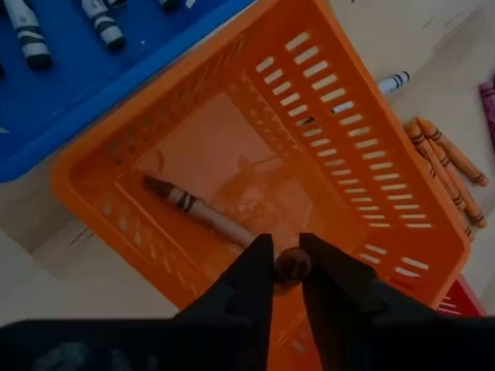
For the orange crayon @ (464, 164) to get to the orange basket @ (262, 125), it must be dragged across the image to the left.
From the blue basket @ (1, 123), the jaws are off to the right as seen in the photo.
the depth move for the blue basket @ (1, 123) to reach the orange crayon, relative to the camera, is farther
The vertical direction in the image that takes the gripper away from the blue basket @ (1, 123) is down.
